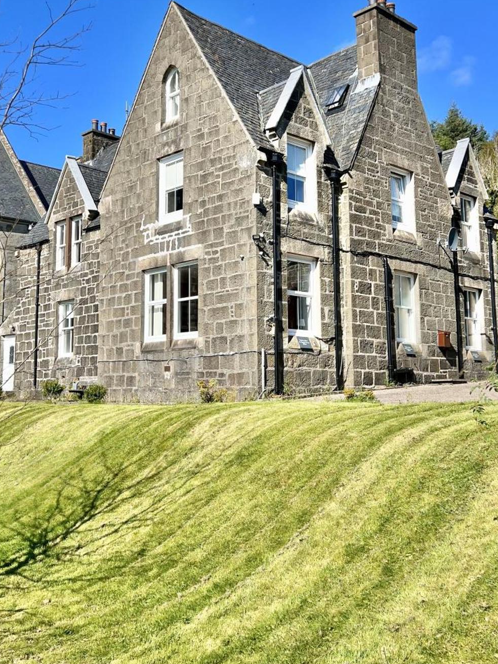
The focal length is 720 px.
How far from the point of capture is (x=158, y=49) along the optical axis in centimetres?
2043

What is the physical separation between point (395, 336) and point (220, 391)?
5.71 meters

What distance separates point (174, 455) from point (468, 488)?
16.8 feet

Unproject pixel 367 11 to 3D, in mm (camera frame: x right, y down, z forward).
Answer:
(3418, -9265, 20427)

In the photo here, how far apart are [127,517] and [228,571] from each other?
2.56 meters

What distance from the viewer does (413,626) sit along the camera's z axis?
5.61 metres

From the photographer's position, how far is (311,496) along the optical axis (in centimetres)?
832

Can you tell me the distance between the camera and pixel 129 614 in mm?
7192

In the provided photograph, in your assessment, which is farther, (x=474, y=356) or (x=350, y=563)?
(x=474, y=356)

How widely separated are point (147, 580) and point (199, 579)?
27.2 inches

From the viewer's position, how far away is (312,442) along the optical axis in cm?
979

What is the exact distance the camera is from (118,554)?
8.63 meters

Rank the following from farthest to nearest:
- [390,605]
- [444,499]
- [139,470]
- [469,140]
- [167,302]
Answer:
[469,140] > [167,302] > [139,470] > [444,499] > [390,605]

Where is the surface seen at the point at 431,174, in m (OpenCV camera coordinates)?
(5.51, -4.77, 21.66)

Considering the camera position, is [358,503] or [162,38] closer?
[358,503]

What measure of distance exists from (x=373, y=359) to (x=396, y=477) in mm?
10897

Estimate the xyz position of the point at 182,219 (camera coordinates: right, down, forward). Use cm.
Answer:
(-178, -301, 1894)

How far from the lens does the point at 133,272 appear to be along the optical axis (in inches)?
805

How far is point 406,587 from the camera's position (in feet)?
20.1

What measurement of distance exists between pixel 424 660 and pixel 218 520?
3723 mm

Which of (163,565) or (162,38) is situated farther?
(162,38)

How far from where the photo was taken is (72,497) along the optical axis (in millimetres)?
10824

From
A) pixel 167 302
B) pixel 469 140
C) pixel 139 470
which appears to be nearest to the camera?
pixel 139 470
